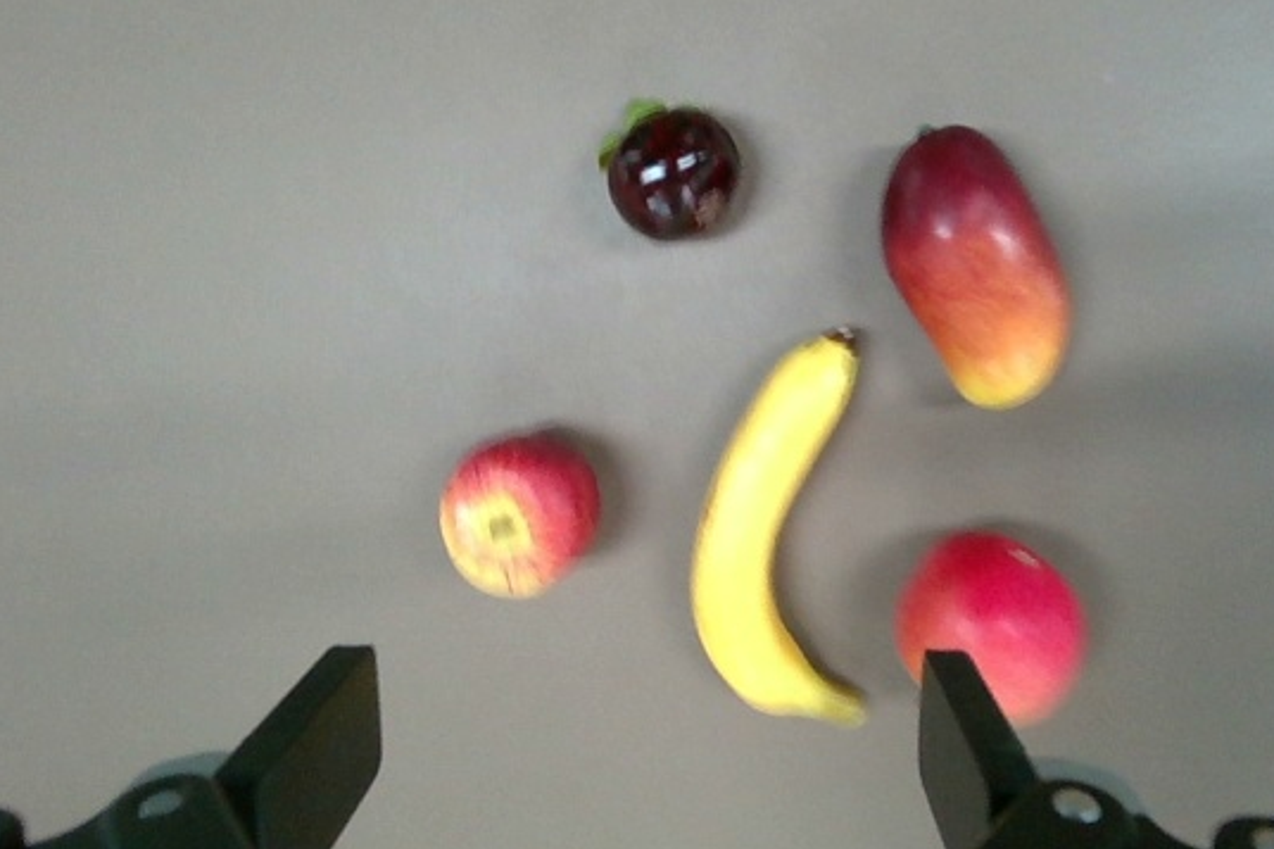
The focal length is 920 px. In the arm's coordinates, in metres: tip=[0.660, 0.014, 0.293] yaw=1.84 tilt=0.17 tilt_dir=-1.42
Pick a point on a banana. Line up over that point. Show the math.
Banana: pixel (797, 410)
Where the gripper would land: (780, 447)
Offset right in the image ≈ 0.008 m
Offset up in the image ≈ 0.017 m
Image right, in the arm's axes = (cos(yaw), sin(yaw)) = (cos(1.84), sin(1.84)) = (-0.266, 0.964)
Image up, in the arm's axes = (-sin(yaw), cos(yaw)) = (-0.964, -0.266)
Move = offset right × image right + offset up × image up = 0.008 × (-0.266, 0.964) + 0.017 × (-0.964, -0.266) = (-0.019, 0.003) m
New position = tip + move = (0.660, 0.014) + (-0.019, 0.003) = (0.641, 0.017) m
Length of the move = √((-0.019)² + 0.003²) = 0.019 m
Lined up to begin with (within 0.02 m)? 0.019 < 0.02, so yes
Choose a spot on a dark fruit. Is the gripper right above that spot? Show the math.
Dark fruit: pixel (676, 160)
Where the gripper would land: (780, 447)
Offset right in the image ≈ -0.042 m
Offset up in the image ≈ 0.127 m
Image right, in the arm's axes = (cos(yaw), sin(yaw)) = (cos(1.84), sin(1.84)) = (-0.266, 0.964)
Image up, in the arm's axes = (-sin(yaw), cos(yaw)) = (-0.964, -0.266)
Move = offset right × image right + offset up × image up = -0.042 × (-0.266, 0.964) + 0.127 × (-0.964, -0.266) = (-0.111, -0.074) m
New position = tip + move = (0.660, 0.014) + (-0.111, -0.074) = (0.549, -0.060) m
Length of the move = √((-0.111)² + (-0.074)²) = 0.133 m
Lined up (within 0.02 m)? 0.133 ≥ 0.02, so no
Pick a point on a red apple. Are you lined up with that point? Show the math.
Red apple: pixel (521, 493)
Where the gripper would land: (780, 447)
Offset right in the image ≈ -0.114 m
Offset up in the image ≈ -0.017 m
Image right, in the arm's axes = (cos(yaw), sin(yaw)) = (cos(1.84), sin(1.84)) = (-0.266, 0.964)
Image up, in the arm's axes = (-sin(yaw), cos(yaw)) = (-0.964, -0.266)
Move = offset right × image right + offset up × image up = -0.114 × (-0.266, 0.964) + (-0.017) × (-0.964, -0.266) = (0.047, -0.105) m
New position = tip + move = (0.660, 0.014) + (0.047, -0.105) = (0.707, -0.091) m
Length of the move = √(0.047² + (-0.105)²) = 0.115 m
Lined up (within 0.02 m)? 0.115 ≥ 0.02, so no
